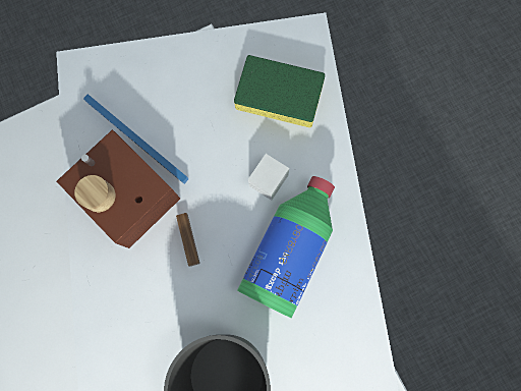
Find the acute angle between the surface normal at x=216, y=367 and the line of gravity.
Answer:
0 deg.
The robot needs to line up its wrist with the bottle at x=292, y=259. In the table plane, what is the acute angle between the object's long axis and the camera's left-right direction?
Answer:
64 deg.
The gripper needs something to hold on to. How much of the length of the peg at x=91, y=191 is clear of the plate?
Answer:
0.027 m.
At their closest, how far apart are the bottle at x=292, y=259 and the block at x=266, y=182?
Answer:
0.016 m.
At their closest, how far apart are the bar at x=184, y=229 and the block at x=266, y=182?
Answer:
0.084 m.
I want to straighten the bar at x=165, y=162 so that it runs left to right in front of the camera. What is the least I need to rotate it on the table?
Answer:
40 deg.
